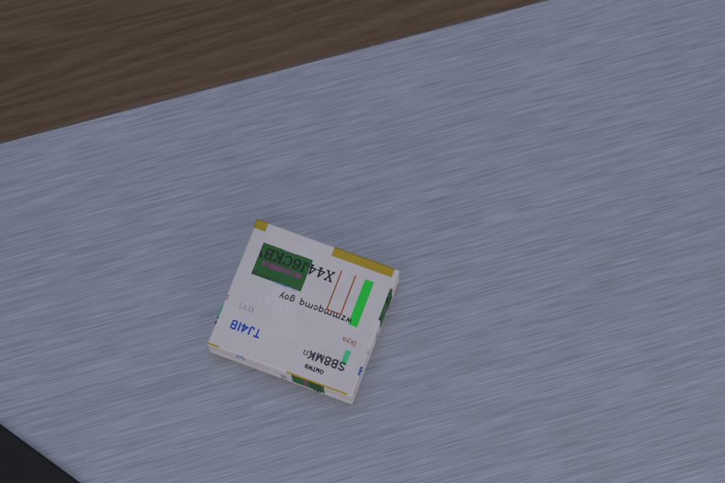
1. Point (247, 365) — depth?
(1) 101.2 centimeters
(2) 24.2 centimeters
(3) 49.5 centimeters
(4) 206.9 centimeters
1
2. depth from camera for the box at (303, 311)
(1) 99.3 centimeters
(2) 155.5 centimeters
1
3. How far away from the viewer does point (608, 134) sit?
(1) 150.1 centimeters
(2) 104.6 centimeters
2
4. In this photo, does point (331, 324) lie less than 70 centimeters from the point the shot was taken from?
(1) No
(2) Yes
1
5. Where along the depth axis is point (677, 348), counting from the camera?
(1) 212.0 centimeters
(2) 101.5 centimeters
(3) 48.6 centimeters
2
